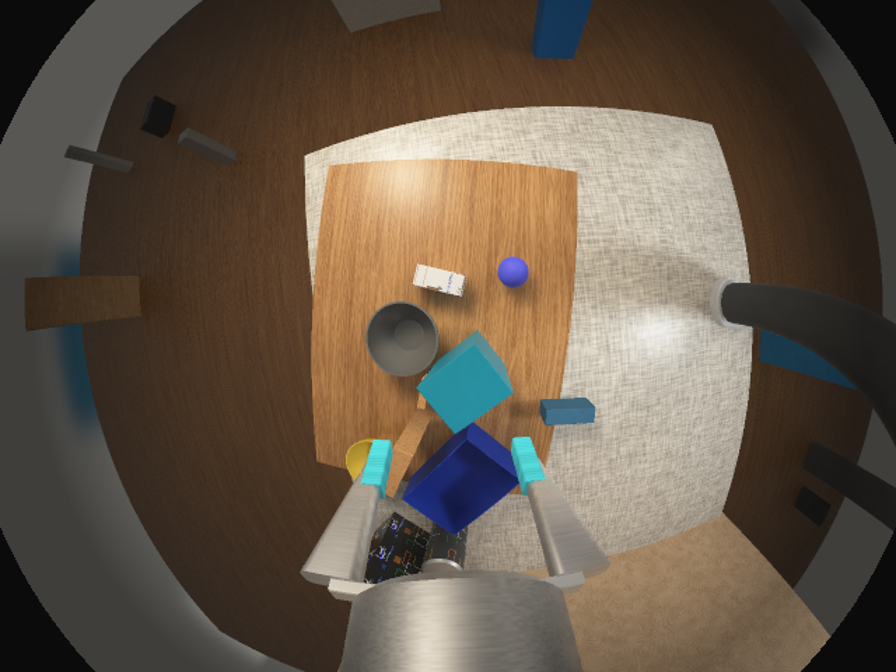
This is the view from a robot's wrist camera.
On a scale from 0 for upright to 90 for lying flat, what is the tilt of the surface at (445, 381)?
about 90°

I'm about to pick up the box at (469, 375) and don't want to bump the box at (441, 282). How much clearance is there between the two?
about 52 millimeters

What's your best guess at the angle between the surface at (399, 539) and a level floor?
about 90°

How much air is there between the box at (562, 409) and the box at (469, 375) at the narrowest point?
about 80 millimeters

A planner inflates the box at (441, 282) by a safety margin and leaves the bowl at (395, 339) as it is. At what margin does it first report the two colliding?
about 24 millimeters

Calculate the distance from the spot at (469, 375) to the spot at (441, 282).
about 152 millimeters

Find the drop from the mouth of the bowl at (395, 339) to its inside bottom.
about 47 millimeters

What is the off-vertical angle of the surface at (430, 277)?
about 90°

